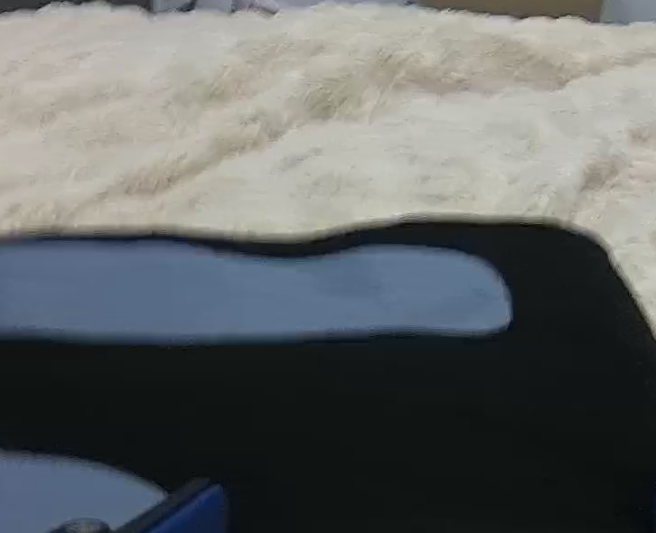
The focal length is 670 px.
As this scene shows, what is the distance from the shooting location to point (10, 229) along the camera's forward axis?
32.7 cm

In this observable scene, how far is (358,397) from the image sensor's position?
0.538 feet

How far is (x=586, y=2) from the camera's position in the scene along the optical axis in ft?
3.882

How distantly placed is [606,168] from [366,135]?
16.0 cm

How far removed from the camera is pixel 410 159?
40.3cm

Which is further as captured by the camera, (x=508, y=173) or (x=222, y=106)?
(x=222, y=106)

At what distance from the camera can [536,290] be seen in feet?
0.665

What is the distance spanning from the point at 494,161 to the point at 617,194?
3.06 inches

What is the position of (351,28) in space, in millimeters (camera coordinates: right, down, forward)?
(16, -213, 577)

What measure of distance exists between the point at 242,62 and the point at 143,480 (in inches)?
16.89

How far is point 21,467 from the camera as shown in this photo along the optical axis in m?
0.146

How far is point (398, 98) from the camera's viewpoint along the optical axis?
52.5 centimetres

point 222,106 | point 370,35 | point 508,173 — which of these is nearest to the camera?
point 508,173

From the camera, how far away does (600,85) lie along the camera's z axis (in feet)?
1.798

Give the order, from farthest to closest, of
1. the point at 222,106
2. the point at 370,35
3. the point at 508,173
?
the point at 370,35 > the point at 222,106 > the point at 508,173

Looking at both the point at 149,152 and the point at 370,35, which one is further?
the point at 370,35

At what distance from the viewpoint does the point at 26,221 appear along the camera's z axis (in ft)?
1.096

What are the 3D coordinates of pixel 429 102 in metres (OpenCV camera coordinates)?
(0.077, -0.130, 0.515)

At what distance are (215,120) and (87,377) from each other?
0.307 meters

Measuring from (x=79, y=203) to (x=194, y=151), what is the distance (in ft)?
0.298

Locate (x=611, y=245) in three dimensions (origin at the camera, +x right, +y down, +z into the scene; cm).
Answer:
(13.8, -1.2, 31.0)

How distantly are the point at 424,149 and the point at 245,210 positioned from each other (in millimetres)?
133
